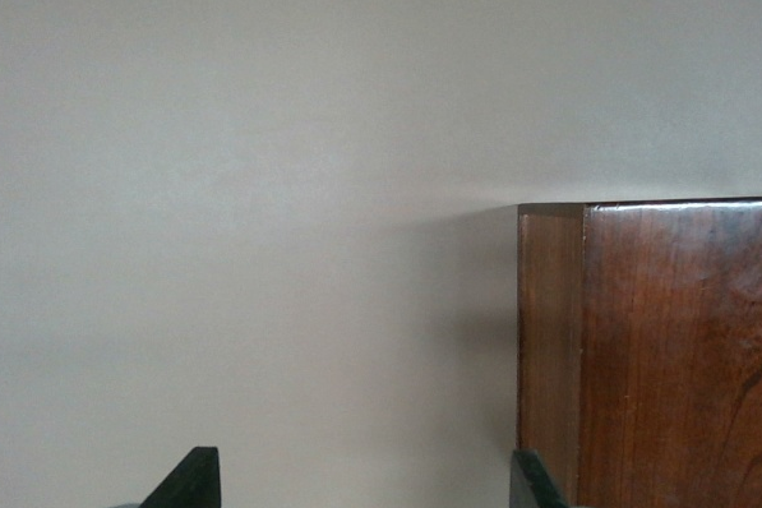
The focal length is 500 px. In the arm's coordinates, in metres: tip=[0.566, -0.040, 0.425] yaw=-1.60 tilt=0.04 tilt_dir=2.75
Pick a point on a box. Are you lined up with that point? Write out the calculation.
Box: at (673, 361)
Going straight down, the gripper lands at: (392, 295)
Offset right in the image ≈ 0.223 m
Offset up in the image ≈ -0.026 m
Image right, in the arm's axes = (cos(yaw), sin(yaw)) = (cos(-1.60), sin(-1.60)) = (-0.029, -1.000)
Image up, in the arm's axes = (-sin(yaw), cos(yaw)) = (1.000, -0.029)
Move = offset right × image right + offset up × image up = 0.223 × (-0.029, -1.000) + (-0.026) × (1.000, -0.029) = (-0.032, -0.222) m
Goal = tip + move = (0.566, -0.040) + (-0.032, -0.222) = (0.534, -0.262) m
Length of the move = √((-0.032)² + (-0.222)²) = 0.224 m
Lined up (within 0.02 m)? 0.224 ≥ 0.02, so no
